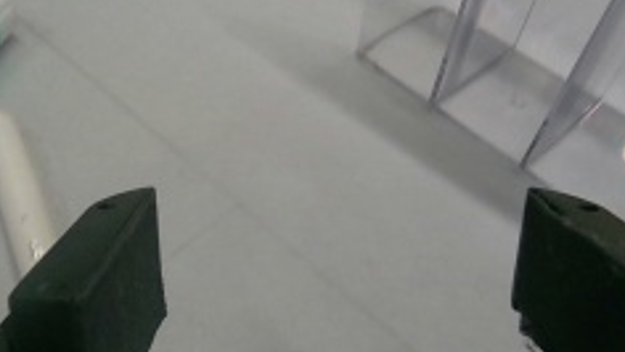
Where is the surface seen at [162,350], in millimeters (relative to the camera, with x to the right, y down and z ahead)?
(-42, 49, 157)

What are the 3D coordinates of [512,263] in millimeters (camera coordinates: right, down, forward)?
(64, 28, 186)

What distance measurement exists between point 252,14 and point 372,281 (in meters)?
0.140

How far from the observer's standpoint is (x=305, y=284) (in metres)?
0.174

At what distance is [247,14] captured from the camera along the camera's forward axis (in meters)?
0.258

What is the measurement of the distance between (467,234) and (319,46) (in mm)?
105

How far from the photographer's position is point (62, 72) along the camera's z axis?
225 millimetres

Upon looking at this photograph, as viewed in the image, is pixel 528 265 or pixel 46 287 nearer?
pixel 46 287

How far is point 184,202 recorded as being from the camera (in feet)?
0.623

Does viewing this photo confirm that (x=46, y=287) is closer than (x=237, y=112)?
Yes

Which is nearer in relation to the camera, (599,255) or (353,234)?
(599,255)

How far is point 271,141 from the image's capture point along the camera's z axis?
21.0 centimetres

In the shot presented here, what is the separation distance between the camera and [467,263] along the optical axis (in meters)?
0.184

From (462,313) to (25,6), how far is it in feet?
0.728

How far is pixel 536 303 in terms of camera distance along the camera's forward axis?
0.097 meters

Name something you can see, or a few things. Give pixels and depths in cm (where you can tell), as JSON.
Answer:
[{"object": "white stick", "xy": [27, 202], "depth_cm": 17.1}, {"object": "clear plastic organizer", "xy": [605, 25]}]

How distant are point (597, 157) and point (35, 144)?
20.5 cm

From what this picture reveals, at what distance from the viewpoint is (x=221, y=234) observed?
18.3cm
